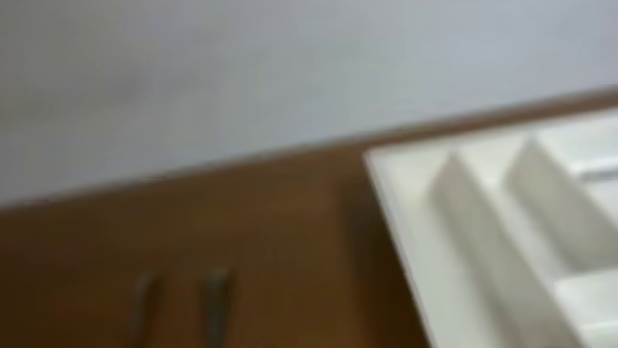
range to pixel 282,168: 24.2 inches
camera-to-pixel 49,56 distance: 21.6 inches
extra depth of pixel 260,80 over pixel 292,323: 7.7 inches
